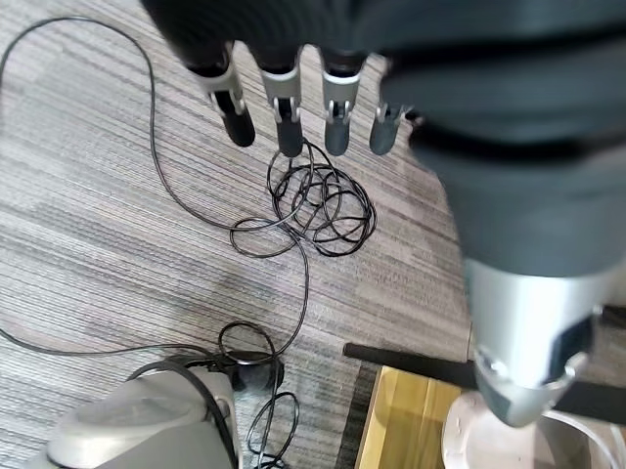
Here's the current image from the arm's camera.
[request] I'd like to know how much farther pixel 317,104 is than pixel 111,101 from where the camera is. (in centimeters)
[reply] 19.4 cm
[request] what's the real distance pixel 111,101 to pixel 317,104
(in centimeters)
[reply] 40.5 cm
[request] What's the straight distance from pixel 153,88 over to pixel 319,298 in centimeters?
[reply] 49.0 cm
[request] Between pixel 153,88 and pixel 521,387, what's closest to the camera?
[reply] pixel 521,387
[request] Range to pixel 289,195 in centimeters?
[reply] 61.8 cm
